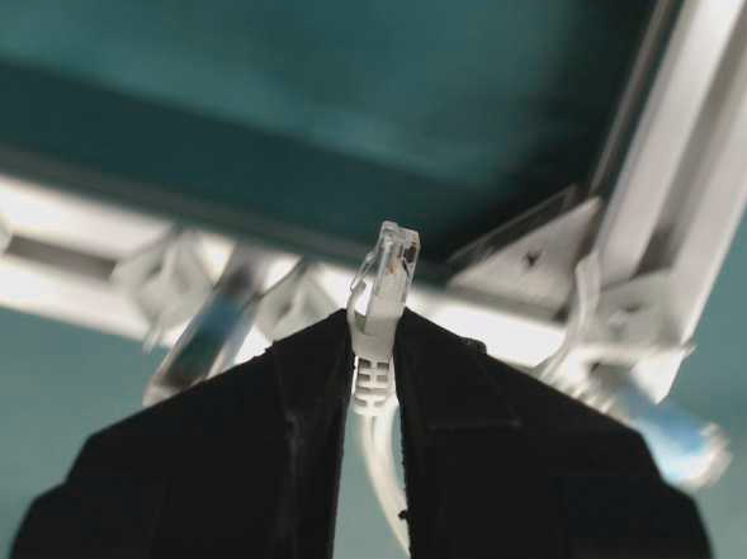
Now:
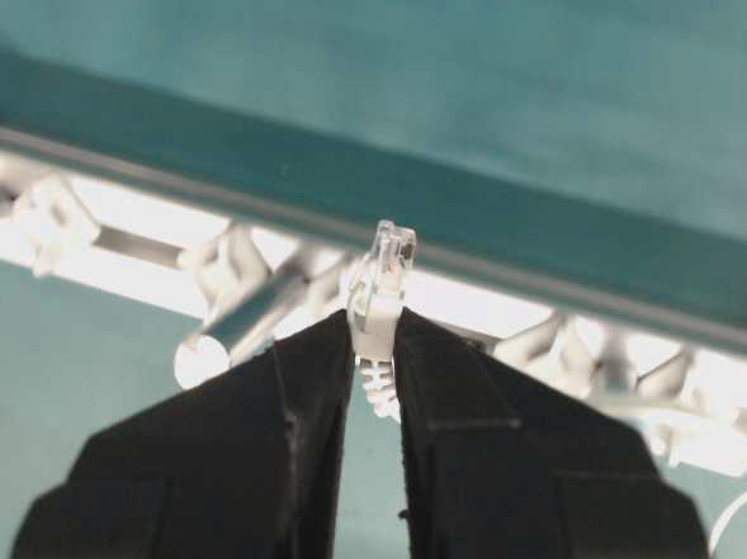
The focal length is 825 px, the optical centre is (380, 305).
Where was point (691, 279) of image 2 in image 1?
[329, 204]
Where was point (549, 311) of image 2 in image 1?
[167, 228]
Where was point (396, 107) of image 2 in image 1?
[26, 26]
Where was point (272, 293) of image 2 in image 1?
moved
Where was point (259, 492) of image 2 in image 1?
on the gripper
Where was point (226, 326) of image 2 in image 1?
moved
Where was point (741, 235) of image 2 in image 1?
[370, 160]
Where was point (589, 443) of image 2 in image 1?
on the gripper
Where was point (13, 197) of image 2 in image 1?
out of view
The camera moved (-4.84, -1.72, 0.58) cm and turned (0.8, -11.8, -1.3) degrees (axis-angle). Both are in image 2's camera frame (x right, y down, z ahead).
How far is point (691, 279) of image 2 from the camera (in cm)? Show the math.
Same point in image 1: (329, 204)
Lens distortion: small
With the camera's turn undone = (329, 204) rotated by (-0.8, 11.8, 1.3) degrees = (502, 216)
Parallax in x = 502 - 691 = -189 px
Pixels from centre = 502 - 380 = 122 px
Depth = (focal length * move right - pixels from centre * move ahead) / parallax = (825 * (-4.84) - 122 * 0.58) / (-189) = (-3993 - 70.76) / (-189) = -4063.76 / (-189) = 21.5 cm
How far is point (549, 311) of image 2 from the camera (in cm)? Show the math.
Same point in image 1: (167, 228)
Lens distortion: small
With the camera's turn undone = (167, 228) rotated by (-0.8, 11.8, 1.3) degrees = (343, 239)
Parallax in x = 343 - 549 = -206 px
Pixels from centre = 343 - 380 = -37 px
Depth = (focal length * move right - pixels from centre * move ahead) / parallax = (825 * (-4.84) - (-37) * 0.58) / (-206) = (-3993 - (-21.46)) / (-206) = -3971.54 / (-206) = 19.3 cm
